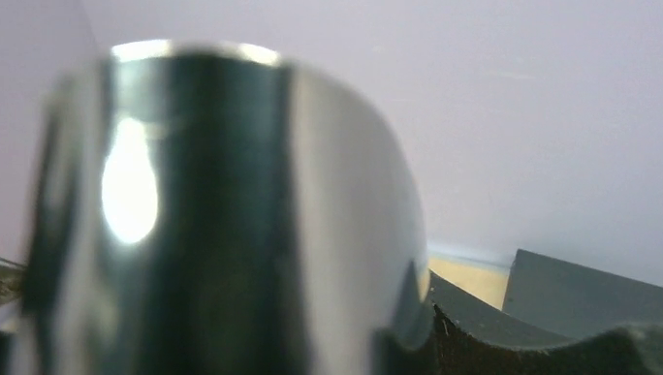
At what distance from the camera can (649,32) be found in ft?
1.431

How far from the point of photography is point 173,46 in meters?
0.664

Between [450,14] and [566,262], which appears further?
[566,262]

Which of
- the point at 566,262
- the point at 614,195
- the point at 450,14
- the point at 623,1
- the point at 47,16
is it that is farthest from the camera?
the point at 47,16

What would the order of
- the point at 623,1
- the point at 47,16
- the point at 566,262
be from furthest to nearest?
the point at 47,16 → the point at 566,262 → the point at 623,1

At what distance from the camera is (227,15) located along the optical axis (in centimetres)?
60.5

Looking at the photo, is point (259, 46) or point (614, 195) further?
point (259, 46)

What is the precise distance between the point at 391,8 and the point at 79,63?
1.695ft

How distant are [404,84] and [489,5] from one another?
135mm

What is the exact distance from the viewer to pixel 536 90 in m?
0.508

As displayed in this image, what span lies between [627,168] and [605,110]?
0.081 m

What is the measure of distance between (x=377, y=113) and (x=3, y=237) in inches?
23.09

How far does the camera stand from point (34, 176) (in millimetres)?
642

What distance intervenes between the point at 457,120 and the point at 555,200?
0.171 meters

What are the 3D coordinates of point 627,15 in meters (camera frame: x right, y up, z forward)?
(0.297, 0.173, 0.435)

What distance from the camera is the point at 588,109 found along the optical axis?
1.629 feet

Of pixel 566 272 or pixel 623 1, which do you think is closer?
pixel 623 1

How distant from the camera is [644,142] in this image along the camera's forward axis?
492 mm

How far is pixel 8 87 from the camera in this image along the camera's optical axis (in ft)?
1.926

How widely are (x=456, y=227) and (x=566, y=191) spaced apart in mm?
161

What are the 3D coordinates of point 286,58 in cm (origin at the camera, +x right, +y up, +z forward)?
(-6.5, 18.3, 60.7)

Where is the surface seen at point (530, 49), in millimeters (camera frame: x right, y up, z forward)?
(224, 155, 487)

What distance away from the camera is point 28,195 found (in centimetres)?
63.7
